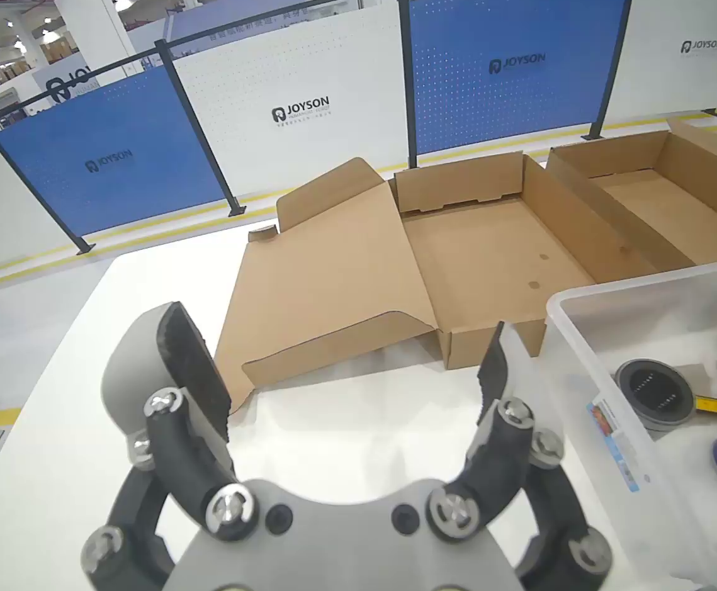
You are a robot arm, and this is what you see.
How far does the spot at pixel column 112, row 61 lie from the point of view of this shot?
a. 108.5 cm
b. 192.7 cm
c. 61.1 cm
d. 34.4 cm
b.
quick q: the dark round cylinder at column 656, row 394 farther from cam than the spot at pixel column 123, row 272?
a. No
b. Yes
a.
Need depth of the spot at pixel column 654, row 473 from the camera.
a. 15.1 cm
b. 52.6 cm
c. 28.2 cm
a.
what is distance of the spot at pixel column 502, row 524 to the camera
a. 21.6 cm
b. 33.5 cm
a.
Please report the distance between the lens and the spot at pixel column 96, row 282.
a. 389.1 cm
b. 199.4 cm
b.
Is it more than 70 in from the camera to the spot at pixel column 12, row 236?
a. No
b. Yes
b.
